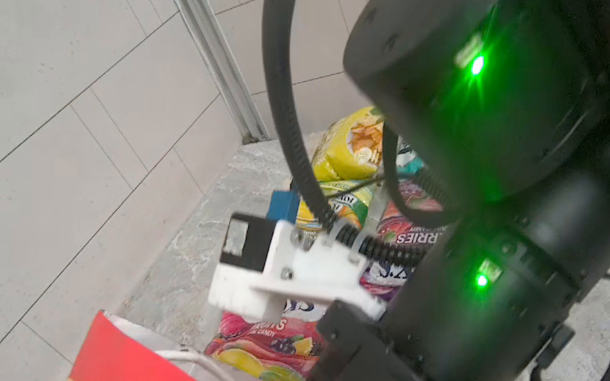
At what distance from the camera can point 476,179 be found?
14.0cm

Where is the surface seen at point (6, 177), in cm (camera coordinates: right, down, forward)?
(-32.0, -0.8, 51.9)

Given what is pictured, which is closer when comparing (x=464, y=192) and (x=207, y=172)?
(x=464, y=192)

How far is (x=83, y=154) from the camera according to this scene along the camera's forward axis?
596 mm

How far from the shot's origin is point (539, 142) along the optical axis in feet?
0.43

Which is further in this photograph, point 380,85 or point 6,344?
point 6,344

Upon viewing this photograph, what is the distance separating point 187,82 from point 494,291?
67.9 centimetres

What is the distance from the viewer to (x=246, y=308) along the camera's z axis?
0.21 meters

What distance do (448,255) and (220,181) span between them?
2.009 feet

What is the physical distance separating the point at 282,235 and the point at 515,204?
0.10 meters

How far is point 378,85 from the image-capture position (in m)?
0.14

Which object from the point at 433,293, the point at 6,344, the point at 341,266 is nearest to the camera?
the point at 433,293

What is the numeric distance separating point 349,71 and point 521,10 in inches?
2.02

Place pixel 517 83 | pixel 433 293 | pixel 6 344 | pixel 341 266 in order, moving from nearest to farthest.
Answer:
pixel 517 83
pixel 433 293
pixel 341 266
pixel 6 344

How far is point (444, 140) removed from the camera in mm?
138

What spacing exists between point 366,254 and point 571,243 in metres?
0.08

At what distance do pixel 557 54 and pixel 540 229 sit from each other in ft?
0.15

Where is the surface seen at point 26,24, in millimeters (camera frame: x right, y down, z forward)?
(-306, -164, 563)

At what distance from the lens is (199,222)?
66.6 cm

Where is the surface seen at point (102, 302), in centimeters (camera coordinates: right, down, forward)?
(-26.0, 13.7, 58.6)

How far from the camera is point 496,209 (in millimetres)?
150

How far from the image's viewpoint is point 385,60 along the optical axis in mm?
139

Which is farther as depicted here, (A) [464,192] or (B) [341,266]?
(B) [341,266]
